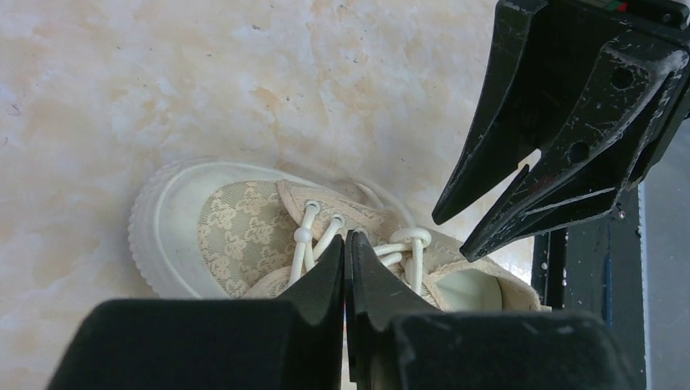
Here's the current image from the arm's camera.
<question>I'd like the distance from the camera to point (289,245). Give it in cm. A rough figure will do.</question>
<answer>21 cm</answer>
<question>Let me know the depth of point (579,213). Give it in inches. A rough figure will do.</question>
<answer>8 in</answer>
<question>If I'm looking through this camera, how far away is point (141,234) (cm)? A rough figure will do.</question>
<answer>18 cm</answer>
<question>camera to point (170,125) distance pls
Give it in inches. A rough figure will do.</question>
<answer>9 in</answer>
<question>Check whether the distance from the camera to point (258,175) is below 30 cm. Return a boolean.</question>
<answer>true</answer>
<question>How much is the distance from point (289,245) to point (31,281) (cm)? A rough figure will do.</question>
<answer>13 cm</answer>
